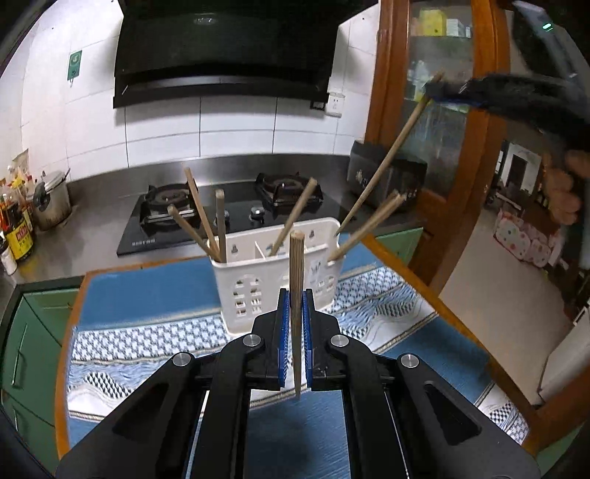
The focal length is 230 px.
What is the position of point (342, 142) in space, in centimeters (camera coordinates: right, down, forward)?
(23.4, -50.2, 110.5)

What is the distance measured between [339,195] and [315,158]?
27.2 centimetres

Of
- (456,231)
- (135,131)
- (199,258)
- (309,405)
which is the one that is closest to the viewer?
(309,405)

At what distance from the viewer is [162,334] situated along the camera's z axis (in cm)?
29.0

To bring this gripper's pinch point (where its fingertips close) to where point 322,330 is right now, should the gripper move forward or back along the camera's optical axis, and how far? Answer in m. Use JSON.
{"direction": "back", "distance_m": 0.042}

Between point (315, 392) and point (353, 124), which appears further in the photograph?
point (353, 124)

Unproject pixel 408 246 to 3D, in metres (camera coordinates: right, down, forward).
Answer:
(0.466, 0.033, 0.876)

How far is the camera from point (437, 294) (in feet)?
3.629

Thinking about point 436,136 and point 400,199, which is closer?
point 400,199

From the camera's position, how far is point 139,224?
582 mm

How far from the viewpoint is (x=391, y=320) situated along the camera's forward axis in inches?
14.25

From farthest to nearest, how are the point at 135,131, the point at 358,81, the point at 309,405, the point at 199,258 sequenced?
the point at 358,81 > the point at 135,131 > the point at 199,258 > the point at 309,405

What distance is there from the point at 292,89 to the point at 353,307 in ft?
2.813

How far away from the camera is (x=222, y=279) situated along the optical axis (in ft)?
0.827

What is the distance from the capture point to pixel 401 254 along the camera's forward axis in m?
0.886

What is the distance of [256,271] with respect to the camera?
0.261m

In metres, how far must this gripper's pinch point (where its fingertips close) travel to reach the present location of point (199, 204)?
0.193

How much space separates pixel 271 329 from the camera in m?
0.090

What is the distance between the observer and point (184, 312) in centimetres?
34.0

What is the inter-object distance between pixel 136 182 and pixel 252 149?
1.759ft

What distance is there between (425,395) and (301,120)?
108.6 cm

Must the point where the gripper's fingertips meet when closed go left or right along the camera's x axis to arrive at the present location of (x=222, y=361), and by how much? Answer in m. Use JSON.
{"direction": "left", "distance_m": 0.025}

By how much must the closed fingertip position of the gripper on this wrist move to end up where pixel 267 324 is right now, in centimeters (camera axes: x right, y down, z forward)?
(-1.3, 0.3, -3.6)

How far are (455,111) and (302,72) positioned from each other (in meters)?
0.677

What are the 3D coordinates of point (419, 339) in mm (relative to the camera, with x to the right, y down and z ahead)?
(212, 176, 326)

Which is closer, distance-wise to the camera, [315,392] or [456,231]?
[315,392]

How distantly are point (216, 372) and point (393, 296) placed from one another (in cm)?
42.7
